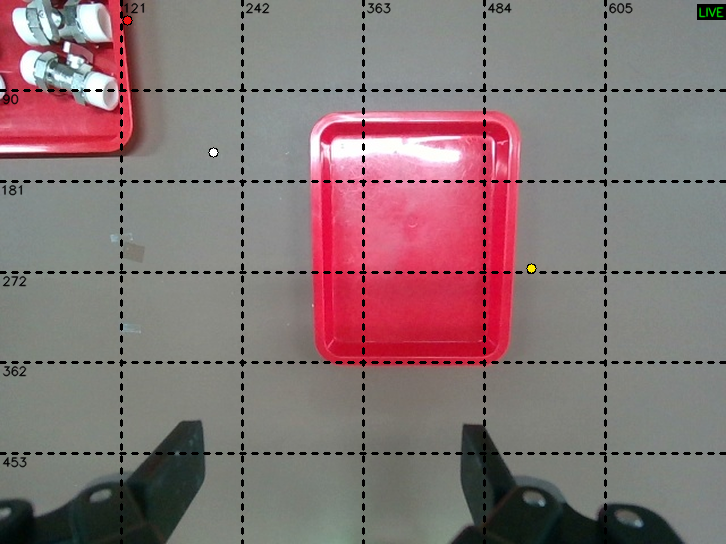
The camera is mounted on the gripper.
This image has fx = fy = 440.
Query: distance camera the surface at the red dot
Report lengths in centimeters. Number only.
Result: 55.5
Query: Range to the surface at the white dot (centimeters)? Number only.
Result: 58.4
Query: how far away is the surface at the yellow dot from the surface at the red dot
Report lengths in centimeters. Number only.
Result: 62.0
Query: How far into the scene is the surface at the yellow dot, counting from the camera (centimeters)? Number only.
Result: 60.3
